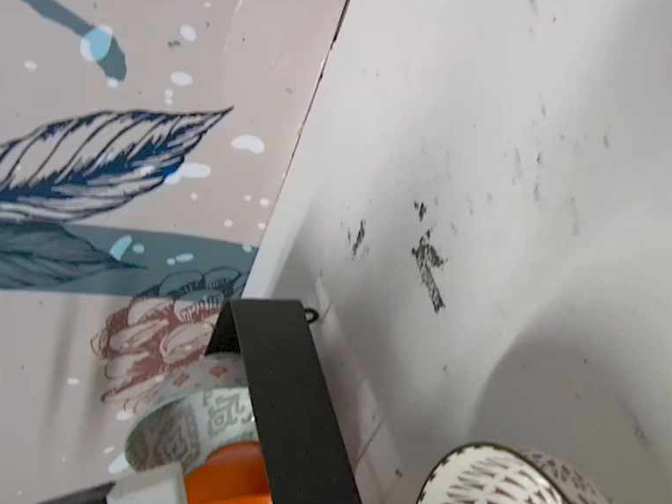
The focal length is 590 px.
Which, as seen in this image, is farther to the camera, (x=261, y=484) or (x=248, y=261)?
(x=248, y=261)

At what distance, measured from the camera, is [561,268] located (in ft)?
0.823

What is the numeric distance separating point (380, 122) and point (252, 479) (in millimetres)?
229

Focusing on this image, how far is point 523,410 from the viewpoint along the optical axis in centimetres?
26.8

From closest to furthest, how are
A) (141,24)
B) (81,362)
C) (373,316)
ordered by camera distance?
1. (373,316)
2. (141,24)
3. (81,362)

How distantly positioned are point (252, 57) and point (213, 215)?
16.5 centimetres

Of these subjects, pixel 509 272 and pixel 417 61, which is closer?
pixel 509 272

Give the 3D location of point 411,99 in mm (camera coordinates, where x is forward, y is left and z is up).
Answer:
(377, -50, 91)

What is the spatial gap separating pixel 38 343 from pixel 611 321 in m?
0.626

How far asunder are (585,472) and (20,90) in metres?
0.486

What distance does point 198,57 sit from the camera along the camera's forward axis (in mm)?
530

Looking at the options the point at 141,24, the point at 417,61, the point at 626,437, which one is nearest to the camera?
the point at 626,437

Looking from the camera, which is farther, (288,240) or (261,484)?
(288,240)

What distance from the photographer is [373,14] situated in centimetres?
43.0

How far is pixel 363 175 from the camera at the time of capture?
1.408 ft

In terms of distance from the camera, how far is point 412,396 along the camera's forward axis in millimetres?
355

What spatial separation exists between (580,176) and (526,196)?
3.5 centimetres

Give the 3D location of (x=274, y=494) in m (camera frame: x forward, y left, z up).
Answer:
(0.340, 0.029, -0.124)

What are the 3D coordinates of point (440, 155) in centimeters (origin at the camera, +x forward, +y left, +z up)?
(34.3, -6.3, 5.3)

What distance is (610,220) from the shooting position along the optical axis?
0.227 meters

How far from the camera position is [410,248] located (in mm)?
367

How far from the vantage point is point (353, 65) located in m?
0.454

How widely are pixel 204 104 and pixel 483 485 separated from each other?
420 mm
